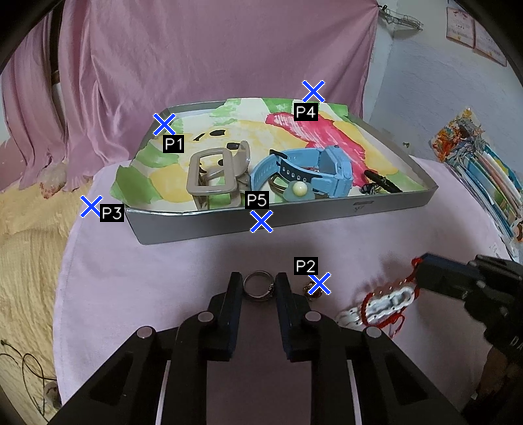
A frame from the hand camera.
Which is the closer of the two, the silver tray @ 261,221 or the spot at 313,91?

the silver tray @ 261,221

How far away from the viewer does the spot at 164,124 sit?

about 24.5 centimetres

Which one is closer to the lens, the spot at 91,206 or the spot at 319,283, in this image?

the spot at 319,283

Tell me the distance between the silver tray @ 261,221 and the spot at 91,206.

about 18.0 centimetres

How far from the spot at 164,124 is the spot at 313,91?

about 88.1 centimetres

